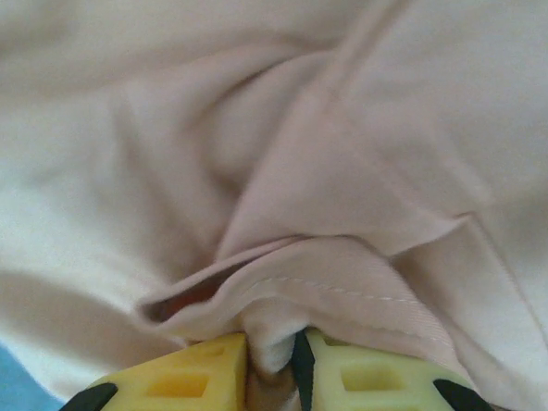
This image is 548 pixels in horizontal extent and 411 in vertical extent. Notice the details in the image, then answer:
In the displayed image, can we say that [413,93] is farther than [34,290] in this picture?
No

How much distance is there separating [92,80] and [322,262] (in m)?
0.066

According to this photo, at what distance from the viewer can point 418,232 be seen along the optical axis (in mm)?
83

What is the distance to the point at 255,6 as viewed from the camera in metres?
0.072

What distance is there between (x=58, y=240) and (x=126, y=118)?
3.9cm

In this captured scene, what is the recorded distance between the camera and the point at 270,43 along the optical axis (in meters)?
0.076

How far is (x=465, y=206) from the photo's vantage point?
0.270ft

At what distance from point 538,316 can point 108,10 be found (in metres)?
0.120

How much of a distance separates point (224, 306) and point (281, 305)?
0.013m

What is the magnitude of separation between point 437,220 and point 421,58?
0.035m

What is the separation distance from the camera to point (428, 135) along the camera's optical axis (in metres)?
0.076

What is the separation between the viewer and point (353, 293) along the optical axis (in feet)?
0.258

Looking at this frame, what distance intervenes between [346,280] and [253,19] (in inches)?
2.29

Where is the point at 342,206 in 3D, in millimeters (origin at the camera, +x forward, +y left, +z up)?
(80, -15, 0)

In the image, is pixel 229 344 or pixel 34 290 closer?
pixel 229 344

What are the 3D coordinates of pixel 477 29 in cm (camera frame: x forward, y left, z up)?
(7.0, -3.9, 3.4)

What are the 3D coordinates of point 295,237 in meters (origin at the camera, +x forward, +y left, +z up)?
(0.084, -0.005, -0.007)

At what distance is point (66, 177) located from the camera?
0.090 metres

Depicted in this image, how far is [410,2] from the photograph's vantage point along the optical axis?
0.221 ft

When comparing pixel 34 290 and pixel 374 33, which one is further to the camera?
pixel 34 290

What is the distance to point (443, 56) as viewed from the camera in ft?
0.237
